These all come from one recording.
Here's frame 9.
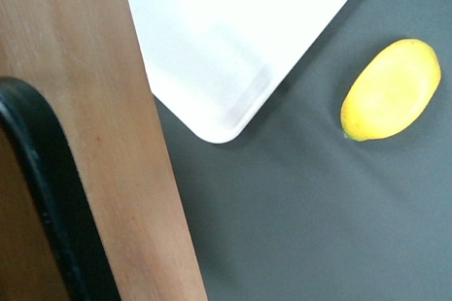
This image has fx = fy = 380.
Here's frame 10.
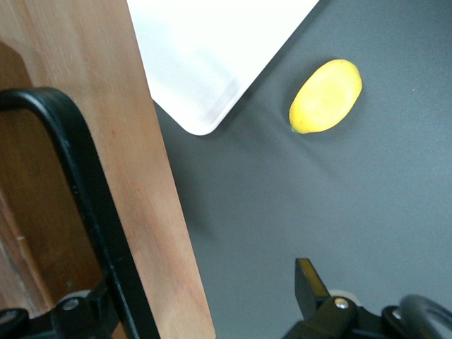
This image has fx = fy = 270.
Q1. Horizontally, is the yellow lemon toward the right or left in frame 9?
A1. Right

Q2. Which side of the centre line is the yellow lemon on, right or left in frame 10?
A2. Right

